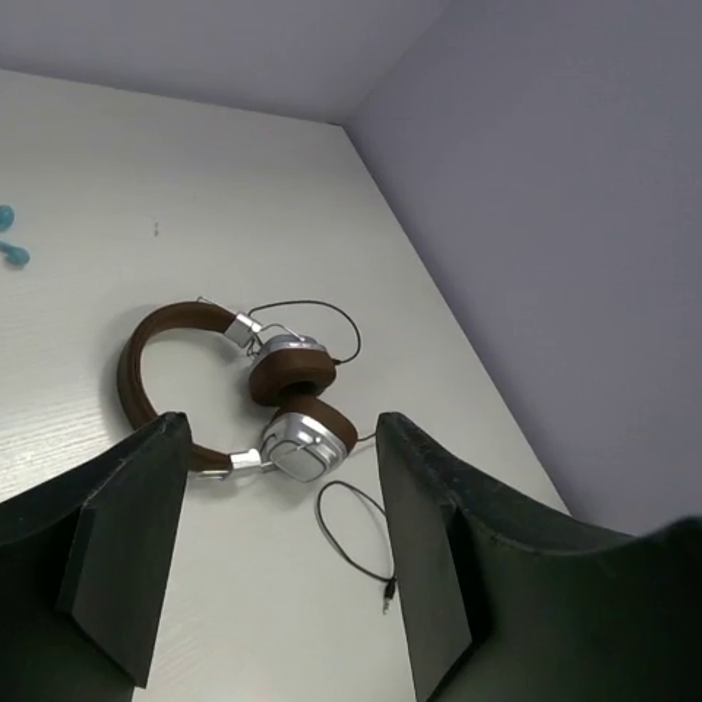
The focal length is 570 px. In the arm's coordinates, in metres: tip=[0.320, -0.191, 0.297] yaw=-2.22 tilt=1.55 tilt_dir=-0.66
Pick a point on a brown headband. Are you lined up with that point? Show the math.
Brown headband: at (183, 315)
Where the gripper would land, going straight down: (5, 626)
Error right in the picture ≈ 0.066 m
Error up in the picture ≈ 0.259 m
Picture right, in the arm's axes = (cos(yaw), sin(yaw)) = (cos(-2.22), sin(-2.22)) = (-0.605, -0.797)
Picture up, in the arm's axes = (-sin(yaw), cos(yaw)) = (0.797, -0.605)
Move = error right × picture right + error up × picture up = 0.066 × (-0.605, -0.797) + 0.259 × (0.797, -0.605) = (0.166, -0.209) m
Goal = tip + move = (0.320, -0.191) + (0.166, -0.209) = (0.486, -0.400) m
Length of the move = √(0.166² + (-0.209)²) = 0.267 m
Lined up (within 0.02 m)? 0.267 ≥ 0.02, so no
